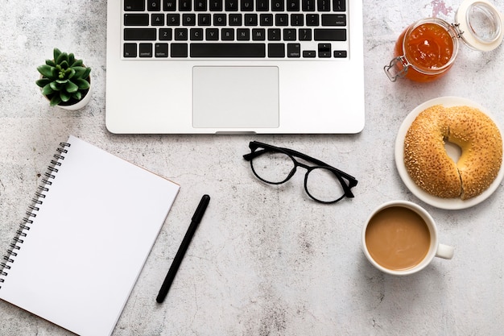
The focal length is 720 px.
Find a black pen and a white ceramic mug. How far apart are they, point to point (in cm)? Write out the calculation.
Black pen: at (183, 248), depth ≈ 85.7 cm
White ceramic mug: at (429, 248), depth ≈ 82.5 cm
Offset in the image plane ≈ 28.7 cm
Depth offset = 85.7 − 82.5 = 3.2 cm
Distance = √(offset in the image plane² + depth offset²) = √(28.7² + 3.2²) = 28.9 cm
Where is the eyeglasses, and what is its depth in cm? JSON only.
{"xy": [287, 165], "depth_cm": 87.8}
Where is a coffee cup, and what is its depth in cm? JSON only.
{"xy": [402, 238], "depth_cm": 82.9}
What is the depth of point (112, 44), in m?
0.858
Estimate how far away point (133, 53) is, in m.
0.858
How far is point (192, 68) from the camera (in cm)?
86.1
